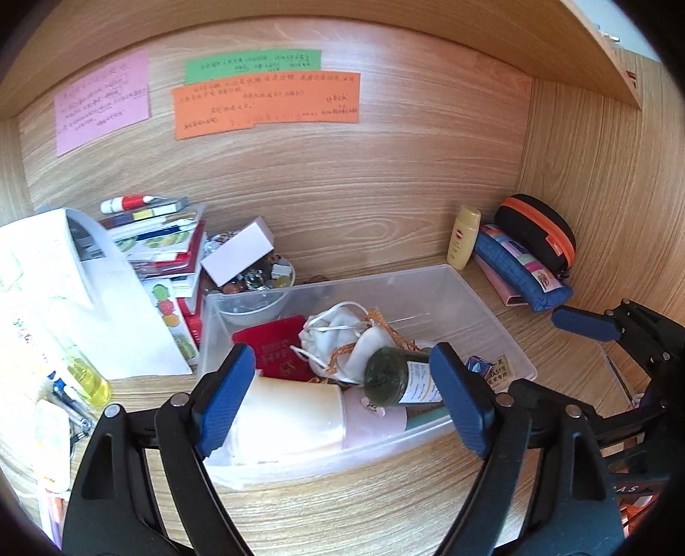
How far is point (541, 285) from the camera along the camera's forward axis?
10.99 inches

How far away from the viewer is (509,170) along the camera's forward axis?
0.369 m

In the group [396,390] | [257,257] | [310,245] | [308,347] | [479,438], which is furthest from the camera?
[310,245]

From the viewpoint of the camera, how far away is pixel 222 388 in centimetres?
8.0

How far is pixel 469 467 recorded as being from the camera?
0.542 feet

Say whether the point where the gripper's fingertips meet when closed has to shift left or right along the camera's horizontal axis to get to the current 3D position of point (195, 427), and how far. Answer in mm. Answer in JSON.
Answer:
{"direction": "left", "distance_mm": 46}

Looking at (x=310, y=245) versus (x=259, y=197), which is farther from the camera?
(x=310, y=245)

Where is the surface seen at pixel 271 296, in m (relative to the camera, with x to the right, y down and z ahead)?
(-0.068, 0.019, 0.241)

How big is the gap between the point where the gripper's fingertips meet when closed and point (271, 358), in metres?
0.096

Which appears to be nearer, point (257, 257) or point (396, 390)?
point (396, 390)

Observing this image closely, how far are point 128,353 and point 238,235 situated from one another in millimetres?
175

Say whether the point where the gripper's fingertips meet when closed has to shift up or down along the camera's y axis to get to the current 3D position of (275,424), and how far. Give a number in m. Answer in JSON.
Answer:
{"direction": "down", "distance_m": 0.048}

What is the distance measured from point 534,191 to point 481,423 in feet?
1.484

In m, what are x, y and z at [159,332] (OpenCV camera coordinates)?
(-0.169, 0.051, 0.195)

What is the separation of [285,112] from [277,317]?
0.723 feet

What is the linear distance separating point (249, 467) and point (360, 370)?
9.7 centimetres

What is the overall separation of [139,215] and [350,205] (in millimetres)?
253

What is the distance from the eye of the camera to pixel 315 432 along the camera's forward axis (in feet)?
0.426

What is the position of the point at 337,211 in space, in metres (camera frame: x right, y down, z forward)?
(-0.007, -0.084, 0.331)

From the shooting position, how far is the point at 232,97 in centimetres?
21.0

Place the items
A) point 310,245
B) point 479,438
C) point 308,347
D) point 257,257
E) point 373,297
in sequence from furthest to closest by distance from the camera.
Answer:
1. point 310,245
2. point 373,297
3. point 257,257
4. point 308,347
5. point 479,438

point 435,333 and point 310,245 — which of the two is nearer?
point 435,333

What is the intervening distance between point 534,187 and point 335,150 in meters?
0.347

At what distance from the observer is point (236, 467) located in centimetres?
11.1

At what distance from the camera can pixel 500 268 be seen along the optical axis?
33.2 centimetres

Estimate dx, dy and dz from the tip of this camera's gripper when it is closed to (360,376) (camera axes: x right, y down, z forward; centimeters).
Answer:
(1.2, 3.4, 4.0)

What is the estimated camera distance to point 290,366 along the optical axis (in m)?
0.201
